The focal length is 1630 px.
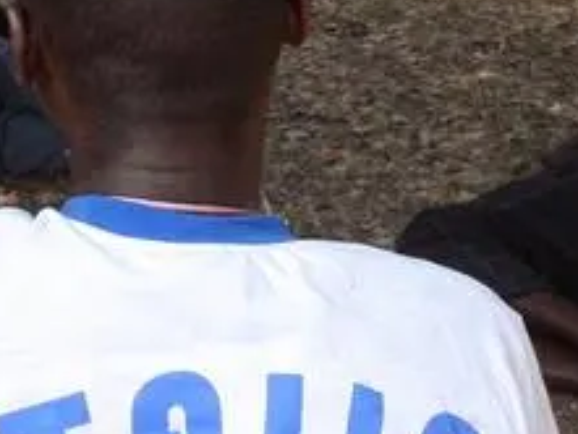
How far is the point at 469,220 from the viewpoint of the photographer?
378 centimetres

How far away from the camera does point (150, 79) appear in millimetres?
1365

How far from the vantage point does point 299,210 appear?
455cm

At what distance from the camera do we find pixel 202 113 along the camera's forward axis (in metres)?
1.38

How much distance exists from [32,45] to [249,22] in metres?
0.21

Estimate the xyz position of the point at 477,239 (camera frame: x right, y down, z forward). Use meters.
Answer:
(0.43, 0.05, 3.73)

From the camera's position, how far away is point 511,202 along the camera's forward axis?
12.6 ft

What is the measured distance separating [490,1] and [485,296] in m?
4.91

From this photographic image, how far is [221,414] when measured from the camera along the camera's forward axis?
1247 mm

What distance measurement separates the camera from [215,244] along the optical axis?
1325 millimetres

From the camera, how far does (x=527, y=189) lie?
394 cm

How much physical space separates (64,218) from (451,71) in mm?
4256

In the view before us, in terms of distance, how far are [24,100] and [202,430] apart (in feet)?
12.2

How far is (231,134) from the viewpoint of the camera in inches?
55.1

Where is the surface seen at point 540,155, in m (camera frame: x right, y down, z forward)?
(0.74, -0.18, 4.87)

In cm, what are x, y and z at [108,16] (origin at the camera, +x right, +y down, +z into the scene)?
(-15, -17, 135)

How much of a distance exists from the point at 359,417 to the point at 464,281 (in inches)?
7.2
